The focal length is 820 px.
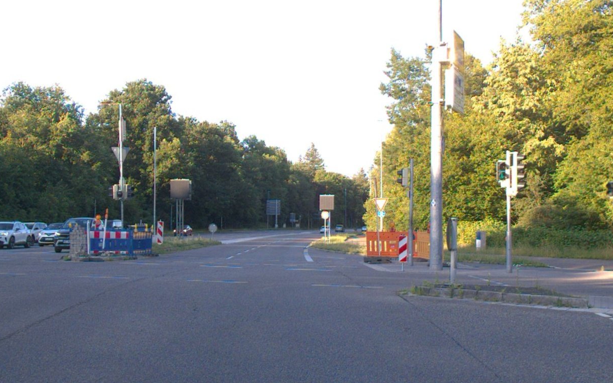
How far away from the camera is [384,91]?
7151 centimetres

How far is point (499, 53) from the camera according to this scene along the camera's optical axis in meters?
58.5

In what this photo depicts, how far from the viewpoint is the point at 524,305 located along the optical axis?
1345cm

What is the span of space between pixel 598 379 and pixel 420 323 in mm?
3697

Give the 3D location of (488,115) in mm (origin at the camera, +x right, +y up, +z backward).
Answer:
(12762, 5080, -57627)

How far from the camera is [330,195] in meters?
64.2

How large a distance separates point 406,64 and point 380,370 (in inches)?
2665

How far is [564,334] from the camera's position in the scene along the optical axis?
33.4 feet

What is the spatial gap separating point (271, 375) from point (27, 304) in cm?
711

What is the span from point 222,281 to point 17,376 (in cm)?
1079

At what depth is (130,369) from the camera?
790cm

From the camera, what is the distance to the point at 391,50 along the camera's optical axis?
73.4 m

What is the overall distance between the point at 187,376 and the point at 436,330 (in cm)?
391

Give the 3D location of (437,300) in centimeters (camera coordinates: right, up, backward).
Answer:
(225, -179, -1401)

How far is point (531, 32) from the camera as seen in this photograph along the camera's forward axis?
59949 millimetres

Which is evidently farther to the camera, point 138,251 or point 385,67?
point 385,67

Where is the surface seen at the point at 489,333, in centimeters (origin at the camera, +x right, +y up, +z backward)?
(227, -168, -1013)

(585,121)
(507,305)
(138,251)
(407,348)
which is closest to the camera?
(407,348)

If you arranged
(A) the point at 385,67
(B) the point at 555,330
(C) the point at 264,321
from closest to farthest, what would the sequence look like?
(B) the point at 555,330, (C) the point at 264,321, (A) the point at 385,67

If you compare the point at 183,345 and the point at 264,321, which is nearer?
the point at 183,345

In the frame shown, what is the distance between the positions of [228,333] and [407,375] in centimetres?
321

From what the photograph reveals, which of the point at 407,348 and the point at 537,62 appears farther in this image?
the point at 537,62

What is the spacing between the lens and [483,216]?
52.4m
